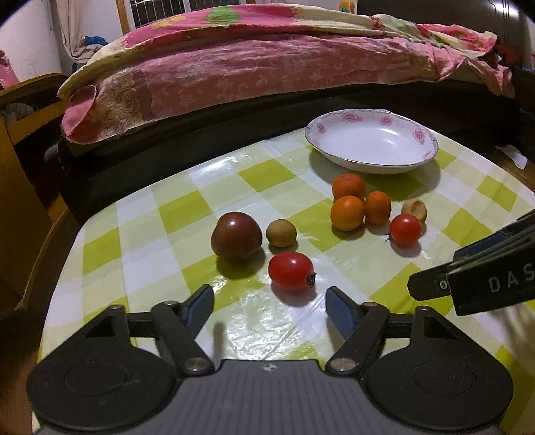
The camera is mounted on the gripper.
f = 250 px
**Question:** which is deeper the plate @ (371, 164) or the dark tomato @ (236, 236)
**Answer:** The plate

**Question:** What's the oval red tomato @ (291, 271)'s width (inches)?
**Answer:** 1.2in

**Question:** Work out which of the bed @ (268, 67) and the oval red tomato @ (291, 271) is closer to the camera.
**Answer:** The oval red tomato

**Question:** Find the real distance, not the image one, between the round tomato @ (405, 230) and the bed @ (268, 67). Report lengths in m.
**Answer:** 0.306m

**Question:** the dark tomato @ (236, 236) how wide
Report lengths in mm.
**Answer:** 40mm

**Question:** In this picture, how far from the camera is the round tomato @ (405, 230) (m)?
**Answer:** 0.187m

